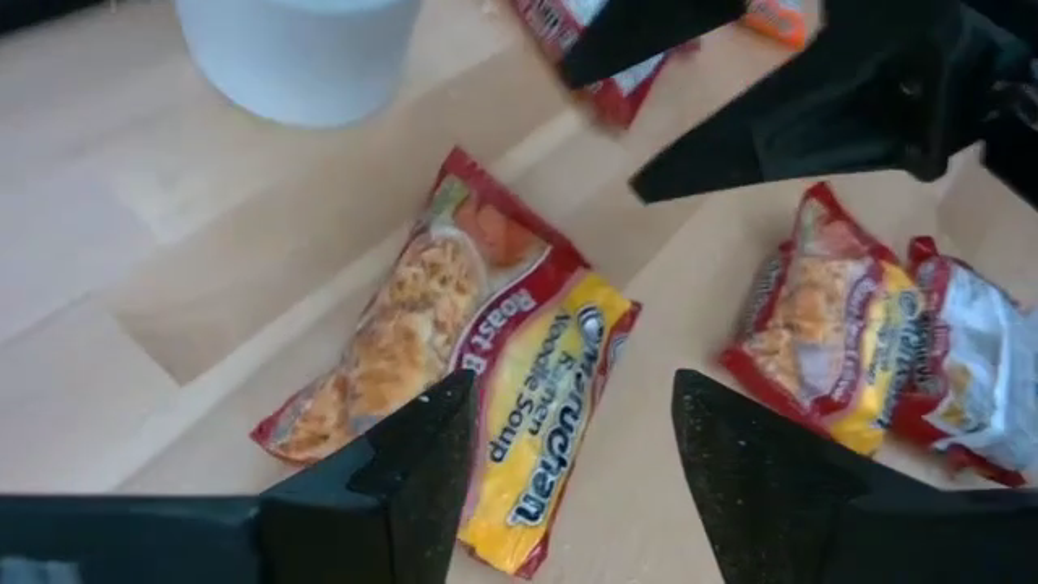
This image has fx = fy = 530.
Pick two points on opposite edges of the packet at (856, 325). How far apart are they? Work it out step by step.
Real size ≈ 10.5 cm
Opposite edges: (757, 276), (914, 354)
Size in the image = √((914 - 757)² + (354 - 276)²) = 175 px
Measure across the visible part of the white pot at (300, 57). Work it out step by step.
Real size ≈ 8.5 cm
Opposite edges: (197, 63), (403, 63)
Size in the image = 403 - 197 = 206 px
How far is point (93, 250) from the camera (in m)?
0.19
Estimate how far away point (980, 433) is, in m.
0.31
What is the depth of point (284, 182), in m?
0.23
